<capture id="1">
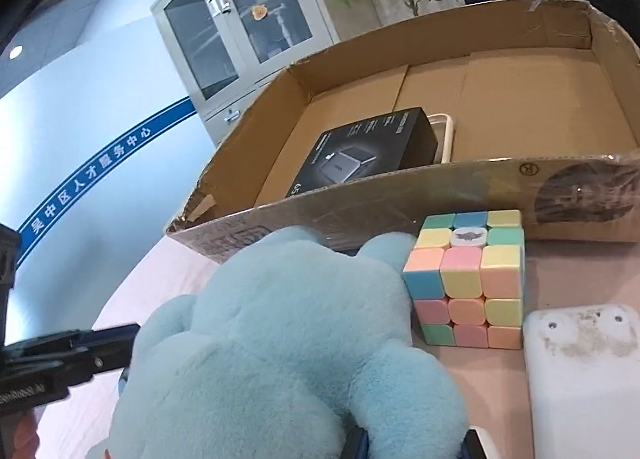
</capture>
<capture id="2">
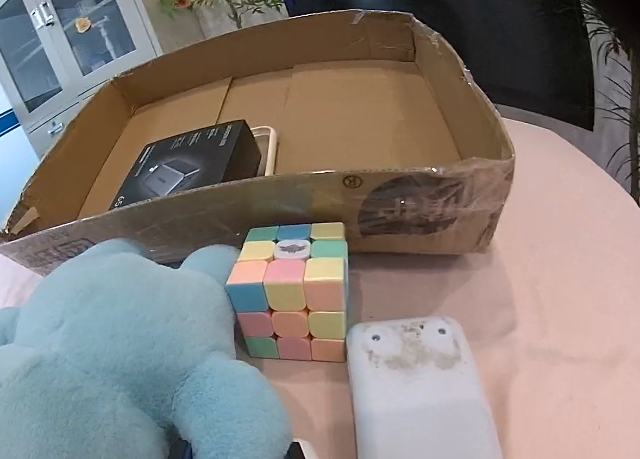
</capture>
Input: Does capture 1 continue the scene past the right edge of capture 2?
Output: No.
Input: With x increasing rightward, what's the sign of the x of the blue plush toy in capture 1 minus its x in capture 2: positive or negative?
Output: Positive.
